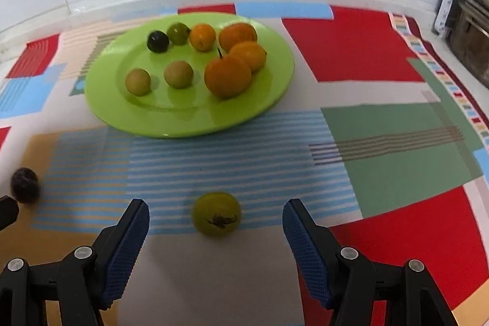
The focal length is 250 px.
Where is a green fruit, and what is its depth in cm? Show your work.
Position in the image: (215, 212)
Endpoints: (191, 214), (240, 214)
Size in the image = 240 - 191 = 49 px
Real size ≈ 2.8 cm
Depth = focal length × real size / size in the image = 250 × 2.8 / 49 = 14.3 cm
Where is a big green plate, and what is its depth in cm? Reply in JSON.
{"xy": [167, 111], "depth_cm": 21.2}
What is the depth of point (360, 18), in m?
0.326
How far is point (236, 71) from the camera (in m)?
0.201
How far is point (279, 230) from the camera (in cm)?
14.9
